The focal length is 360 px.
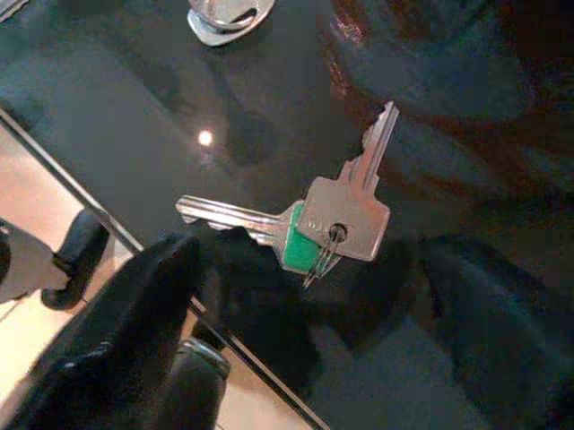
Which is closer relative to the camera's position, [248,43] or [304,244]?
[304,244]

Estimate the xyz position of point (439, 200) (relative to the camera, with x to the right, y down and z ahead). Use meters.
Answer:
(0.049, -0.004, 0.115)

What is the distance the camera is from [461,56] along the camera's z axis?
117mm

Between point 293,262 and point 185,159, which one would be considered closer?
point 293,262

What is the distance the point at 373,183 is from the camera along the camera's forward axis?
101 millimetres

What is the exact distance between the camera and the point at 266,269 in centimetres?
11.2

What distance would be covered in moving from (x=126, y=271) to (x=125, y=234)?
4.7 centimetres

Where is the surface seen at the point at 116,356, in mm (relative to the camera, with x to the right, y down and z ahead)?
(-29, 24, 61)

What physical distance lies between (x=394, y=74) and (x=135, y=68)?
3.68 inches

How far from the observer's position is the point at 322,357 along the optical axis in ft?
0.349

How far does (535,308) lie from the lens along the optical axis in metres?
0.063

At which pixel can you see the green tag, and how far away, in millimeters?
[300,251], 97 millimeters

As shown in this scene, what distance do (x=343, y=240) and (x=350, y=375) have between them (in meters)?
0.041

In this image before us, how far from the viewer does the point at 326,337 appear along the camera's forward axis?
107 millimetres

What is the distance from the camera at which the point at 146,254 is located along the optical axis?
0.278 feet

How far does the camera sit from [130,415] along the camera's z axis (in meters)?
0.067

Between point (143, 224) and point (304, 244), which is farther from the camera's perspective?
point (143, 224)

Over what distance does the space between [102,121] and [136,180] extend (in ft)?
0.087
